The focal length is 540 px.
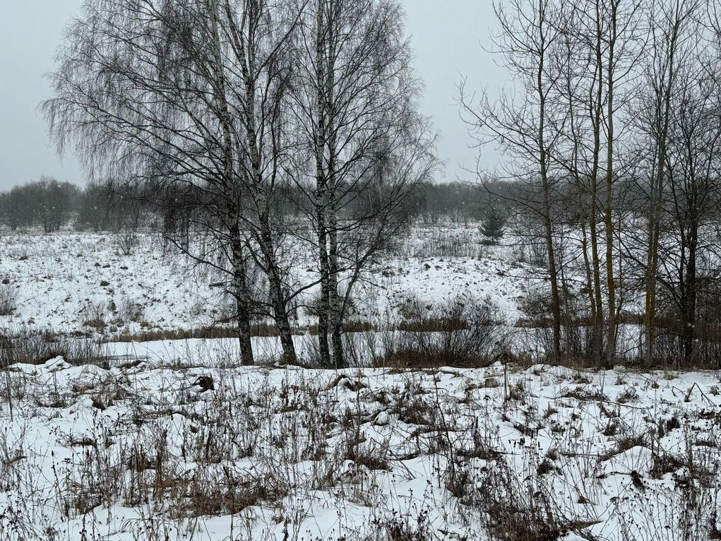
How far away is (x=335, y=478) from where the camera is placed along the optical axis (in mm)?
4151

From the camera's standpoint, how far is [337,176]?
36.3ft

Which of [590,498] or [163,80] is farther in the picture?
[163,80]

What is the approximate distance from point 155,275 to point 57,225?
2090cm

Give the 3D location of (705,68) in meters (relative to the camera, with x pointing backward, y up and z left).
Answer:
(-10.42, 3.97, -6.76)

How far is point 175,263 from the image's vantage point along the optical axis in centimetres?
1208

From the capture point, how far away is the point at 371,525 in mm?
3328

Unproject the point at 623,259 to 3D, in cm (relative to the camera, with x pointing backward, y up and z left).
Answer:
(-1084, 22, -532)

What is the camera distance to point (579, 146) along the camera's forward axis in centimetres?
1017

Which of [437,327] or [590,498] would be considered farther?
[437,327]

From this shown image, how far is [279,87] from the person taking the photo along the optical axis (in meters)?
10.7

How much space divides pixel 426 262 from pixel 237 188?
17.3m

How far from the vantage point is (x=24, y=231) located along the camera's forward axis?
38942mm

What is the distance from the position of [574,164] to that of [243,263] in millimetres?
6832

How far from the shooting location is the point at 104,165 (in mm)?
10712

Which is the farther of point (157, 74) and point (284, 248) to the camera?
point (284, 248)

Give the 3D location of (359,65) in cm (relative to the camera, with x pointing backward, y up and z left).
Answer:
(-1094, 419, 3)

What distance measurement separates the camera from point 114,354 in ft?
42.2

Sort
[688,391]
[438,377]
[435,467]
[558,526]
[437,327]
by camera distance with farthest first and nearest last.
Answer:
1. [437,327]
2. [438,377]
3. [688,391]
4. [435,467]
5. [558,526]

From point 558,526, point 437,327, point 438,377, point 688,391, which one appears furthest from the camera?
point 437,327

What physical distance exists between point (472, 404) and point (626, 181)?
20.9 ft

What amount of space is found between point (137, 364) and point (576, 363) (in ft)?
25.7

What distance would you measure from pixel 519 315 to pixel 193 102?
14165mm
